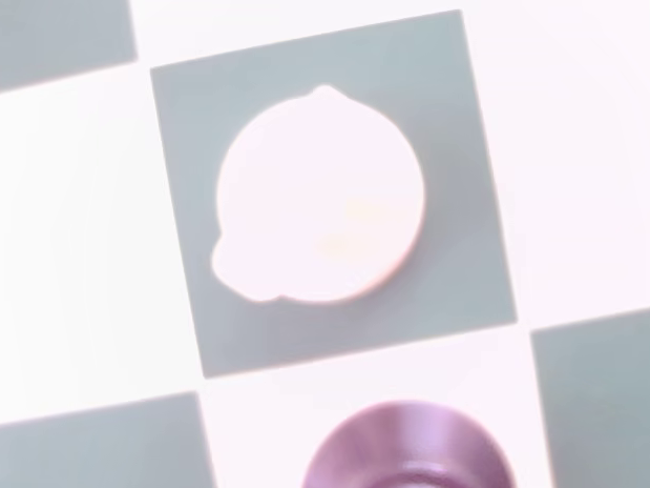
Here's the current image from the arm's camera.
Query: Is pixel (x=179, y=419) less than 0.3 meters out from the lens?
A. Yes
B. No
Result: A
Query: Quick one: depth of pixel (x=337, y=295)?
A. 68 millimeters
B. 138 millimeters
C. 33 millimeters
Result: B
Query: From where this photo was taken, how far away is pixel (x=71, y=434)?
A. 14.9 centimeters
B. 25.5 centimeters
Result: A
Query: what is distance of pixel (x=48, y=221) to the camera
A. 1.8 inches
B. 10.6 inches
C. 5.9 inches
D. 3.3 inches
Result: C
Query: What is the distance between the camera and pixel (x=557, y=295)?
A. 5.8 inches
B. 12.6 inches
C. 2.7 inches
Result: A
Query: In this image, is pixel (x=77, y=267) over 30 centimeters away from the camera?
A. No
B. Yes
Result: A
